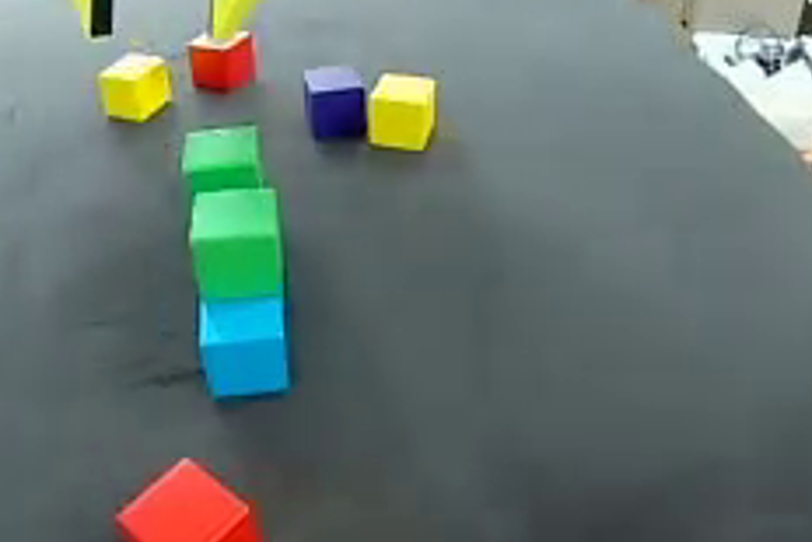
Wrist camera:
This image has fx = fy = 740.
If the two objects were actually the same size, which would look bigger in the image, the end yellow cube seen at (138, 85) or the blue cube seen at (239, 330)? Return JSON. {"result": "the blue cube"}
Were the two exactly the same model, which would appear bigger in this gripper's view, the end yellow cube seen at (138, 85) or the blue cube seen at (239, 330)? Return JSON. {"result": "the blue cube"}
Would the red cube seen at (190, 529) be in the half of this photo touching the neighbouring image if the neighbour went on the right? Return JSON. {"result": "no"}
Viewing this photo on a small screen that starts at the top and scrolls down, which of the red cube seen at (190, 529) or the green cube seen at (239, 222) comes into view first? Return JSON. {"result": "the green cube"}
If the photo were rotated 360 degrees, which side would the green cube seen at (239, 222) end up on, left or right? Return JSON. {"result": "left"}
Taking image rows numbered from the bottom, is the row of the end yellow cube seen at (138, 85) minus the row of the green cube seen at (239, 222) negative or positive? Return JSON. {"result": "positive"}
